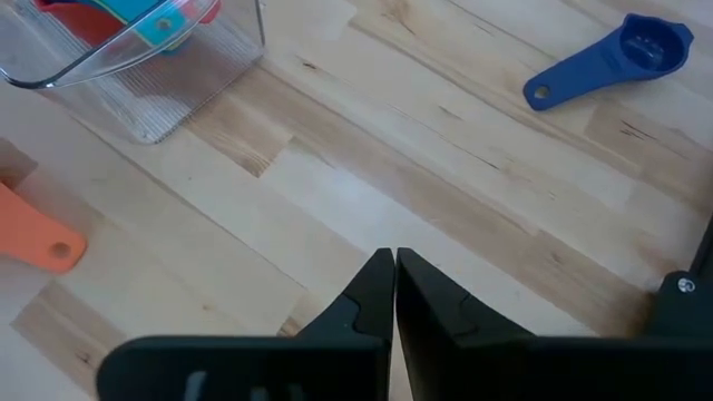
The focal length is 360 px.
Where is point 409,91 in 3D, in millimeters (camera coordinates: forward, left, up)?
(295, -41, 90)

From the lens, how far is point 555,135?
0.929ft

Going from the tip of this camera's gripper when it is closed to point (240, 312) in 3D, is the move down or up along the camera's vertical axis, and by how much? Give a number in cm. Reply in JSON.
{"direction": "down", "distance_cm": 5.6}

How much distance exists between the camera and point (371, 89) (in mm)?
295

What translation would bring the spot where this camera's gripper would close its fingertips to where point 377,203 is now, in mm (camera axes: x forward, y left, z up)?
(157, -2, 18)

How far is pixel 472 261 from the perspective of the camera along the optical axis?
254 mm

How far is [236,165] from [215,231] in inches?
2.06

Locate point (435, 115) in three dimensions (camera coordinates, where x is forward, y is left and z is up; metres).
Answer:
(0.288, -0.060, 0.070)

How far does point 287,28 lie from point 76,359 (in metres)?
0.295

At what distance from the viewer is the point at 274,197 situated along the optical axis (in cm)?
26.8

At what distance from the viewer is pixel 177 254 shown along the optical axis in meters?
0.256

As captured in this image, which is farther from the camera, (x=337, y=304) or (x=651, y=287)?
(x=651, y=287)

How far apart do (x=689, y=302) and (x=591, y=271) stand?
53mm

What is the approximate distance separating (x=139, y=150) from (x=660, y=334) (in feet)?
1.238

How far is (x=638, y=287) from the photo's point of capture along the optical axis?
0.816 feet

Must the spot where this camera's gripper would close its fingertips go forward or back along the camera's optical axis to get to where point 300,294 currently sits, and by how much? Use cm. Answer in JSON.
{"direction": "forward", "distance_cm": 13.9}

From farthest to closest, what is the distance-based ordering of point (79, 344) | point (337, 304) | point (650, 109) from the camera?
point (650, 109), point (79, 344), point (337, 304)

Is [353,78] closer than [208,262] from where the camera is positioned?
No

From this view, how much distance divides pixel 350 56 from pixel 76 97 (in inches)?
9.00

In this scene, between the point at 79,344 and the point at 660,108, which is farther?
the point at 660,108

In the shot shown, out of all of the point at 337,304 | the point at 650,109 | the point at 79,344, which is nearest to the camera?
the point at 337,304

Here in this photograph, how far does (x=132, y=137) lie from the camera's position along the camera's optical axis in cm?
28.3

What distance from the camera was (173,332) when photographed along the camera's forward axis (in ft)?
0.788

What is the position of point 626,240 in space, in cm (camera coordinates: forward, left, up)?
(25.9, -19.4, -2.7)

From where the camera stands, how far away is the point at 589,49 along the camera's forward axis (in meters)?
0.280

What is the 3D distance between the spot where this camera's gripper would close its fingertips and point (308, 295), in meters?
0.153

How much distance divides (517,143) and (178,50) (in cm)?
29.2
